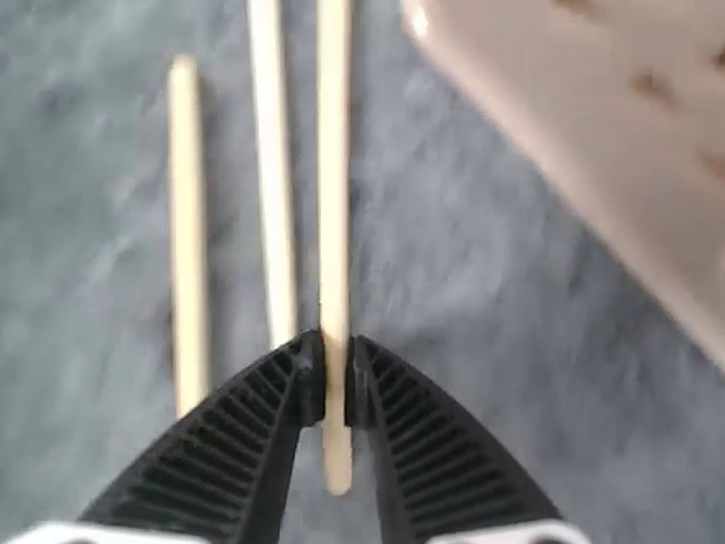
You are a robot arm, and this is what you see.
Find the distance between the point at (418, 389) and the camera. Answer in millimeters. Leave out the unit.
111
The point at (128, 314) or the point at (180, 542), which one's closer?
point at (180, 542)
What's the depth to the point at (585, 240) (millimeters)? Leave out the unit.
135
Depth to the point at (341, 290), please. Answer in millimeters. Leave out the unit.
130
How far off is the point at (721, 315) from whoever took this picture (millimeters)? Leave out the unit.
138
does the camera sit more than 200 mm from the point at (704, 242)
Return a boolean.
false
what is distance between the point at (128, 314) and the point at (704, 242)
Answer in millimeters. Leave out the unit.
132
